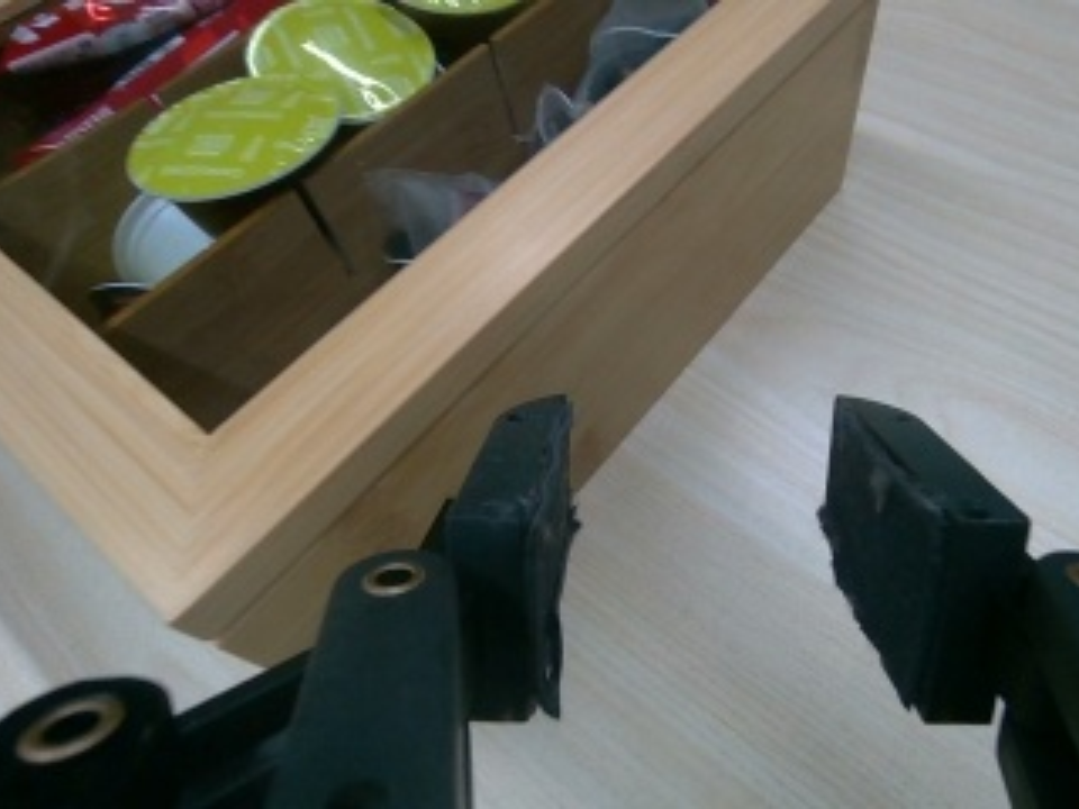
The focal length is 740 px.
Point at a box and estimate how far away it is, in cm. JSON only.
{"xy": [241, 423], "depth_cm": 12.8}
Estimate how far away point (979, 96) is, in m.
0.29
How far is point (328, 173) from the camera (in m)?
0.18
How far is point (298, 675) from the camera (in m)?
0.07
